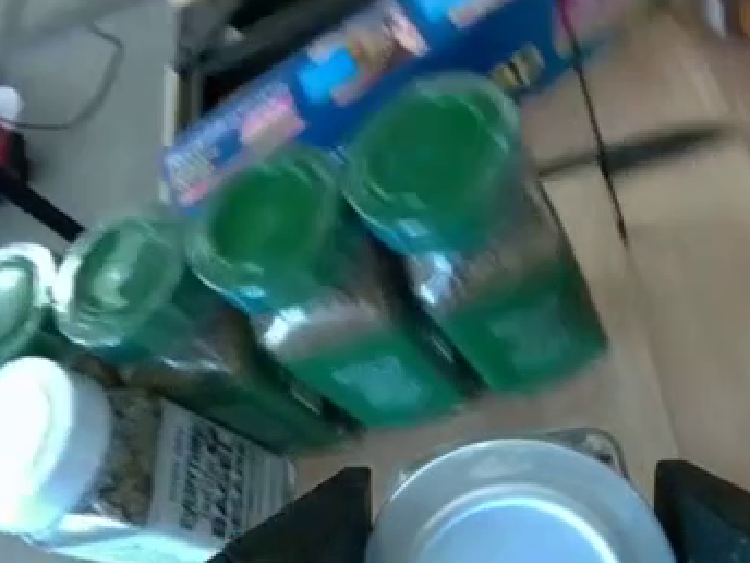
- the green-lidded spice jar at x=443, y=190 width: 39 millimeters.
